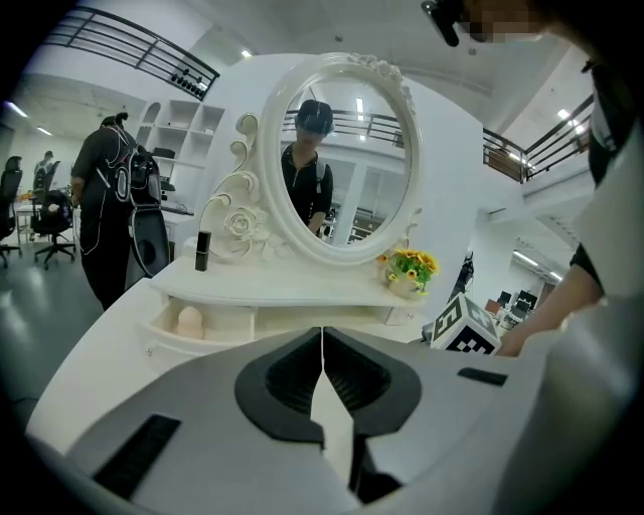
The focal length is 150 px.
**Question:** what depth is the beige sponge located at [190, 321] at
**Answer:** ~17.4 centimetres

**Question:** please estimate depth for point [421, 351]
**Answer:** ~6.4 centimetres

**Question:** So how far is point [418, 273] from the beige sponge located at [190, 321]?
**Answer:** ~54.8 centimetres

